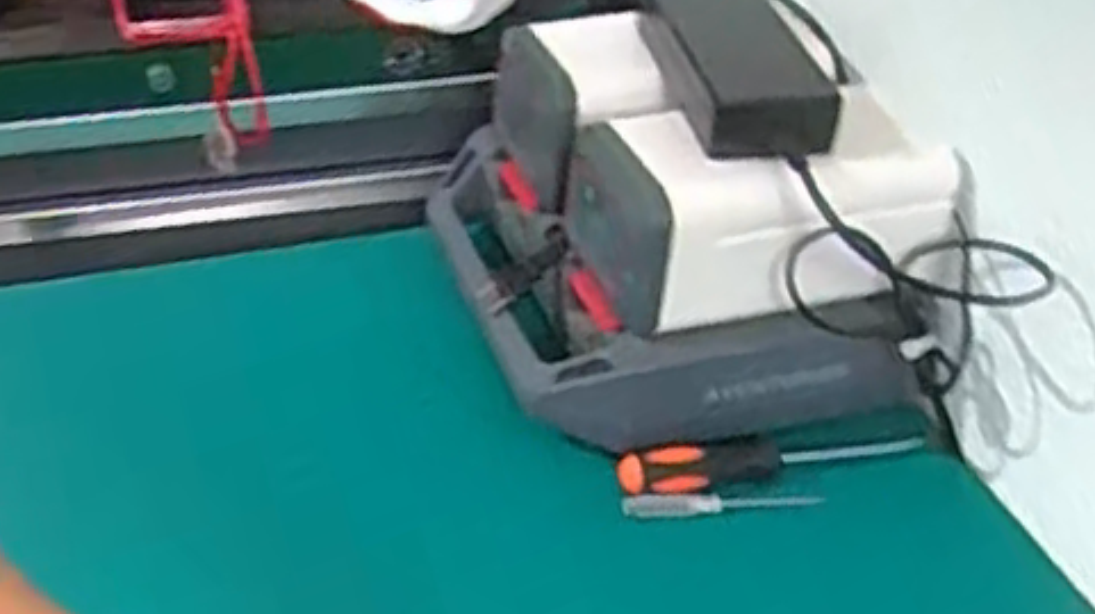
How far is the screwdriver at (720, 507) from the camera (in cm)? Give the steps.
Opposite edges: (620, 508), (819, 504)
Physical size across the view ≈ 11.1 cm
Size in the image = √((819 − 620)² + (508 − 504)²) = 199 px
Focal length ≈ 1310 px
Distance = focal length × physical size / size in the image = 1310 × 11.1 / 199 = 73.1 cm
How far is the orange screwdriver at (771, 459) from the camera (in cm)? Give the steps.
Opposite edges: (615, 472), (911, 452)
Physical size across the view ≈ 17.0 cm
Size in the image = √((911 − 615)² + (472 − 452)²) = 297 px
Distance = focal length × physical size / size in the image = 1310 × 17.0 / 297 = 75.0 cm
